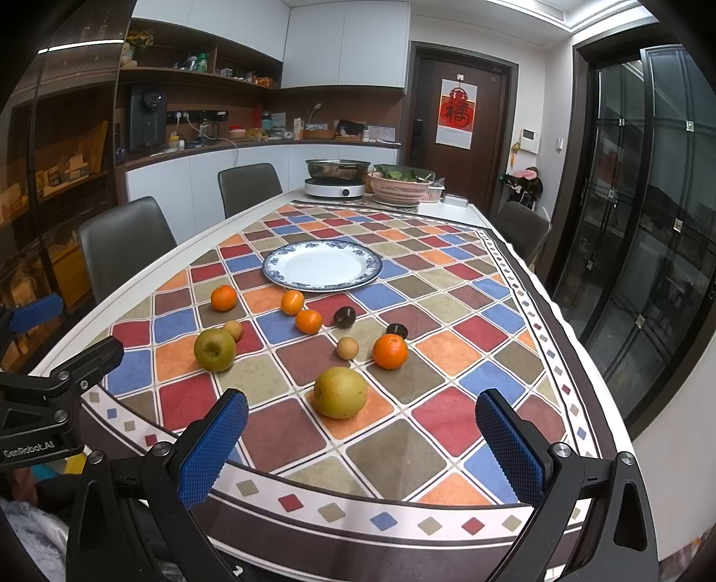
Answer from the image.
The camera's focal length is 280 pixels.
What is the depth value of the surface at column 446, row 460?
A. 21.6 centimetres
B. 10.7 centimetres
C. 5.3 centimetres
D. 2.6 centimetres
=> A
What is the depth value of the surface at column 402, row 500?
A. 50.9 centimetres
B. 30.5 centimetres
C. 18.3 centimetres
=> C
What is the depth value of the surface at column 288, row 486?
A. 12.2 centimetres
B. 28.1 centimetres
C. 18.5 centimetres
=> C
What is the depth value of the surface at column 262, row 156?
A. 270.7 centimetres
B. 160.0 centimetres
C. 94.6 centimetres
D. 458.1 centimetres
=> B
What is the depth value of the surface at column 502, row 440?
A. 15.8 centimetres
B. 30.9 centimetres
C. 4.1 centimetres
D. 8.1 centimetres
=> D
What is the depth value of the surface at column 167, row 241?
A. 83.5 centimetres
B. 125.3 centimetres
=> A
